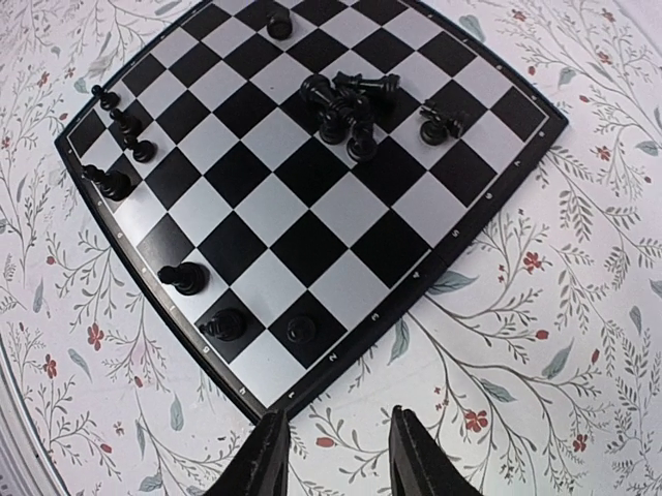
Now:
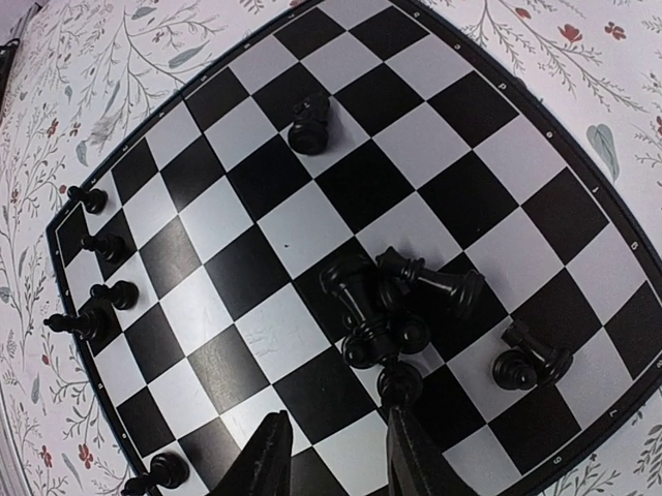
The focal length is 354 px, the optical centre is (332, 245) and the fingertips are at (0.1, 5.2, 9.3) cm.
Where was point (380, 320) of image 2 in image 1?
[341, 99]
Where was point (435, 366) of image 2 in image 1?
[382, 137]
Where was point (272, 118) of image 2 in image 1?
[251, 25]
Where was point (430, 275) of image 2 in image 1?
[367, 81]
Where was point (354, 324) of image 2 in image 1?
[324, 115]
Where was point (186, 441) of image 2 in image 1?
[205, 245]
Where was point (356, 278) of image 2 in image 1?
[322, 84]
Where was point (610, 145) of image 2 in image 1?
[477, 25]
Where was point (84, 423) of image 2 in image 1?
[94, 300]
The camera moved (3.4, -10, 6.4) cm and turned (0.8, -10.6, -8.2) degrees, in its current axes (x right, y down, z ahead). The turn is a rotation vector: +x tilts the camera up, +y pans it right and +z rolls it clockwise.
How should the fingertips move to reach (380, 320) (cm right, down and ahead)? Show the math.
Match in image 1: (341, 99)
Lens distortion: small
Without the rotation = (341, 99) rotated by (-0.8, 10.6, 8.2) degrees = (428, 108)
Disparity in y = 108 − 320 = -212 px
Pixels from centre = 108 − 245 = -137 px
Depth = (focal length × move down − pixels from centre × move ahead) ÷ disparity = (354 × (-10) − (-137) × 6.4) ÷ (-212) = (-3540 − (-876.8)) ÷ (-212) = -2663.2 ÷ (-212) = 12.6 cm
Right of the camera = (x − centre x) × depth ÷ focal length = (380 − 332) × 12.6 ÷ 354 = 1.7 cm
Down from the camera = (y − centre y) × depth ÷ focal length = (320 − 245) × 12.6 ÷ 354 = 2.7 cm
From the fingertips = (right, down, depth) − fingertips = (1.7, 2.7, 12.6) − (0.1, 5.2, 9.3) = (1.6, -2.5, 3.3) cm
Is that point where the fingertips would close? no
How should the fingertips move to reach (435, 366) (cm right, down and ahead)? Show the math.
Match in image 1: (382, 137)
Lens distortion: small
Without the rotation = (382, 137) rotated by (-0.8, 10.6, 8.2) degrees = (466, 151)
Disparity in y = 151 − 366 = -215 px
Pixels from centre = 151 − 245 = -94 px
Depth = (focal length × move down − pixels from centre × move ahead) ÷ disparity = (354 × (-10) − (-94) × 6.4) ÷ (-215) = (-3540 − (-601.6)) ÷ (-215) = -2938.4 ÷ (-215) = 13.7 cm
Right of the camera ≈ 4.3 cm
Down from the camera ≈ 5.0 cm
From the fingertips = (right, down, depth) − fingertips = (4.3, 5.0, 13.7) − (0.1, 5.2, 9.3) = (4.2, -0.2, 4.4) cm
Is that point where the fingertips would close? no
